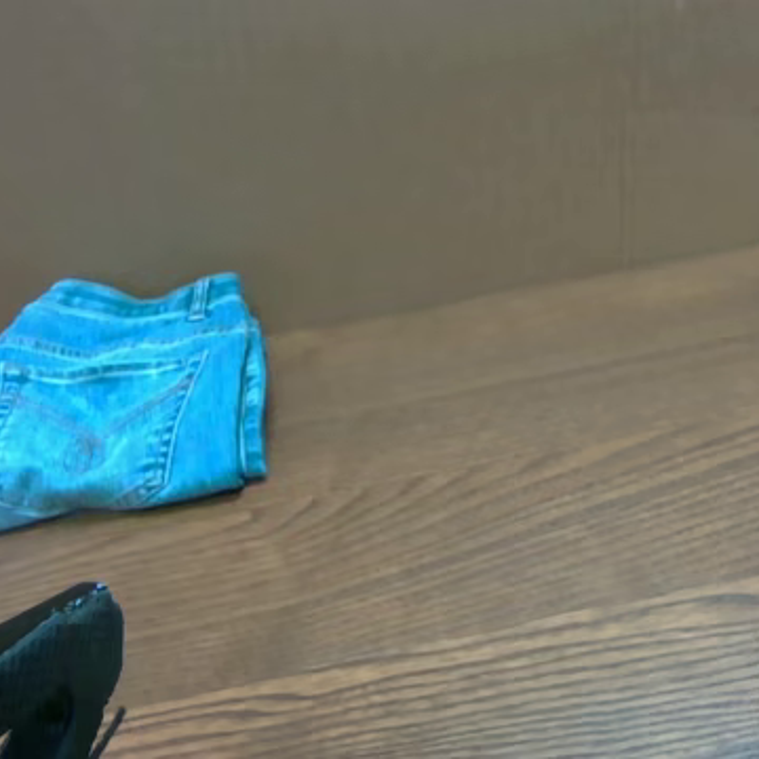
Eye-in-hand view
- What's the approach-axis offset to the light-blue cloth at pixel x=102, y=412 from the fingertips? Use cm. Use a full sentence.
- Along where the gripper points, the separation between its tips and the light-blue cloth at pixel x=102, y=412 is 32.6 centimeters.
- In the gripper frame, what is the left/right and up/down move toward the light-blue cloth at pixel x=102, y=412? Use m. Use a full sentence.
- Aligning the claw with the light-blue cloth at pixel x=102, y=412 in the gripper frame takes 0.232 meters left and 0.146 meters down.
